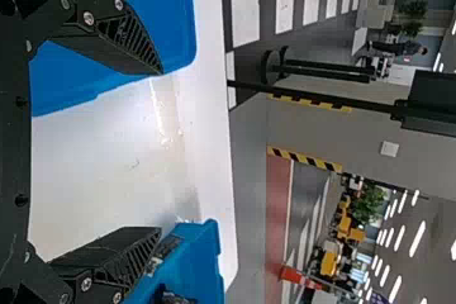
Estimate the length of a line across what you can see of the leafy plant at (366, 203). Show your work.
Physical span: about 83.3 cm
Edge pixels: (358, 199), (378, 210)
Span in the image = sqrt((378 - 358)^2 + (210 - 199)^2) = 23 px
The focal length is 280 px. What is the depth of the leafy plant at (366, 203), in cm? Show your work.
Distance from the camera = focal length * physical span / span in the image = 280 * 83.3 / 23 = 1014.1 cm
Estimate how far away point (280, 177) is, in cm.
361.2
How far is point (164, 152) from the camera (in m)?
0.483
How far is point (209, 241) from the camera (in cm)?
57.9
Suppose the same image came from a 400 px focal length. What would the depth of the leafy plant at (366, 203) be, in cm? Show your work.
Distance from the camera = focal length * physical span / span in the image = 400 * 83.3 / 23 = 1448.7 cm
